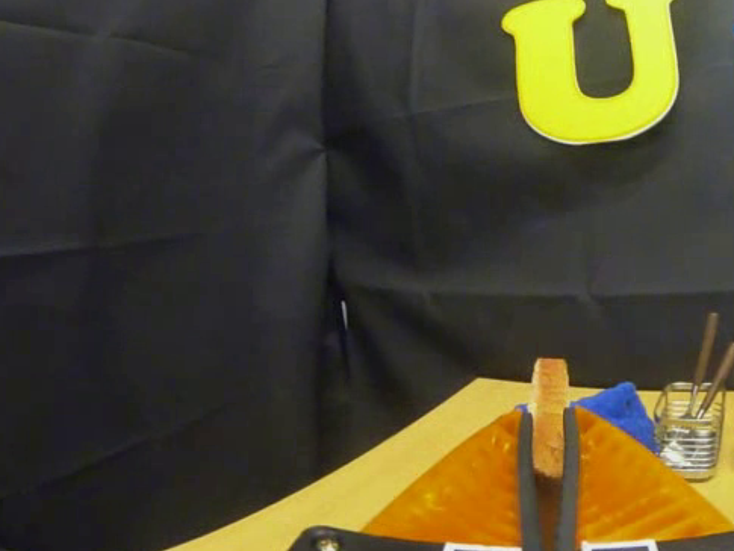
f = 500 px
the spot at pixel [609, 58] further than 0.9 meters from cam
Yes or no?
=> no
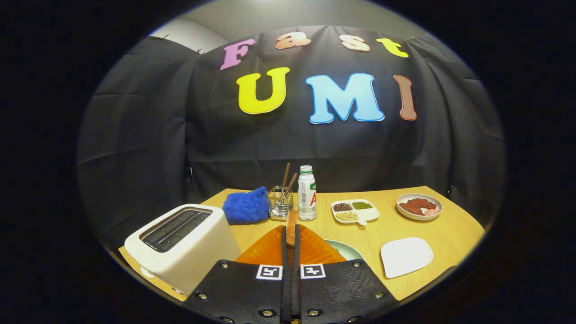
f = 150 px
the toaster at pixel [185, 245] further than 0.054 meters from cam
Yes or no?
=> yes
